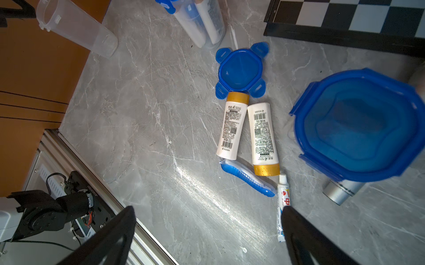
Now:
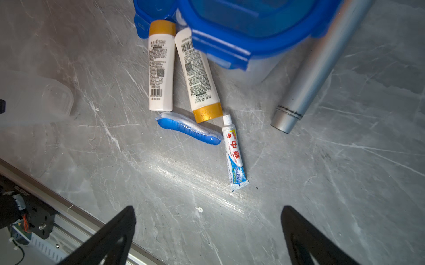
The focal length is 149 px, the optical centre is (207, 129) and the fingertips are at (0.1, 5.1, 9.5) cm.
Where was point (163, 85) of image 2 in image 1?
[234, 140]
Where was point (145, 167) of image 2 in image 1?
[201, 198]
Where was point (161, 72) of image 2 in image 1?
[233, 130]
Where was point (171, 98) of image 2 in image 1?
[237, 150]
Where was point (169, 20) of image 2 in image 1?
[245, 92]
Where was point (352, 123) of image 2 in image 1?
[403, 209]
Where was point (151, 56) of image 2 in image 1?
[227, 117]
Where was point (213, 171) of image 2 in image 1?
[262, 218]
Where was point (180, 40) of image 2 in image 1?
[253, 110]
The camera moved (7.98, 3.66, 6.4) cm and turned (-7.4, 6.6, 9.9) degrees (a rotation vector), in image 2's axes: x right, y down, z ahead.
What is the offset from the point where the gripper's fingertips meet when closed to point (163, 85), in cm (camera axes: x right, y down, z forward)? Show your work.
In image 1: (234, 140)
Lens distortion: small
With the camera's turn undone = (234, 140) rotated by (7.4, -6.6, -9.9) degrees = (216, 118)
Shift in x = 216 - 163 = 53 px
Pixels from centre = 216 - 207 = 9 px
Depth = (focal length * move right - pixels from centre * move ahead) / shift = (149 * 7.98 - 9 * 6.4) / 53 = (1189.02 - 57.6) / 53 = 1131.42 / 53 = 21.3 cm
Right of the camera ≈ -6.3 cm
Down from the camera ≈ -5.9 cm
From the fingertips = (right, down, depth) - fingertips = (-6.3, -5.9, 21.3) - (0.1, 5.1, 9.5) = (-6.4, -11.0, 11.8) cm
Would the fingertips close on that exact spot? no
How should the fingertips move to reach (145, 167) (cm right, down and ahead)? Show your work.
In image 1: (201, 198)
Lens distortion: small
With the camera's turn undone = (201, 198) rotated by (7.4, -6.6, -9.9) degrees = (194, 178)
Shift in x = 194 - 145 = 49 px
Pixels from centre = 194 - 207 = -13 px
Depth = (focal length * move right - pixels from centre * move ahead) / shift = (149 * 7.98 - (-13) * 6.4) / 49 = (1189.02 - (-83.2)) / 49 = 1272.22 / 49 = 26.0 cm
Right of the camera ≈ -10.8 cm
Down from the camera ≈ 6.2 cm
From the fingertips = (right, down, depth) - fingertips = (-10.8, 6.2, 26.0) - (0.1, 5.1, 9.5) = (-10.9, 1.1, 16.5) cm
Would the fingertips close on that exact spot? no
